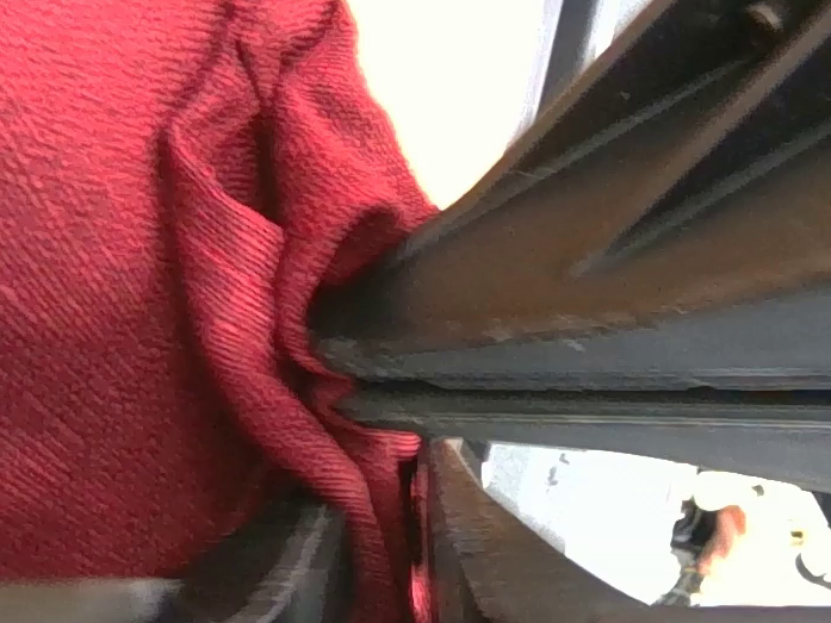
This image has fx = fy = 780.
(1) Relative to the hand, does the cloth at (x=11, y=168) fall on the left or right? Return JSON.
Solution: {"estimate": "left"}
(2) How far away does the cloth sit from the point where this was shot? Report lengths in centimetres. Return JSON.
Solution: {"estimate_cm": 7.9}
